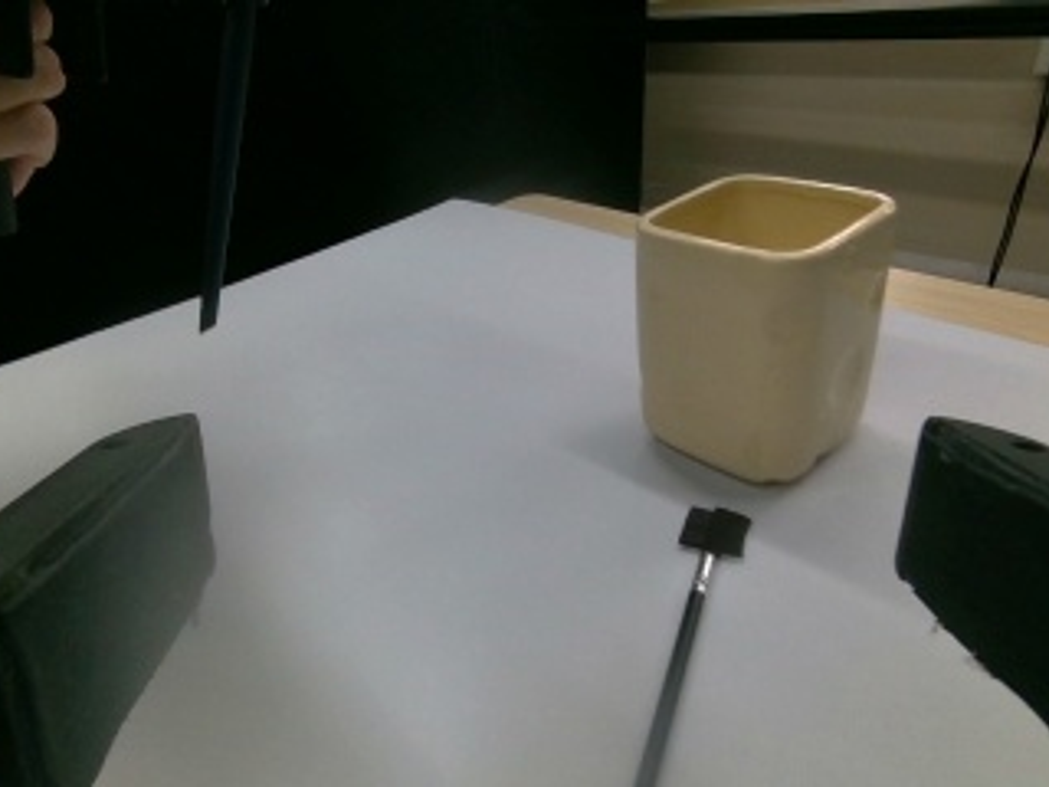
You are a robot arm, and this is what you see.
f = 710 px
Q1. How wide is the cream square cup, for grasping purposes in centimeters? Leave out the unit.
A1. 9.8

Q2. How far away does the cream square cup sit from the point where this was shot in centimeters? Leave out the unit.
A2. 33.1

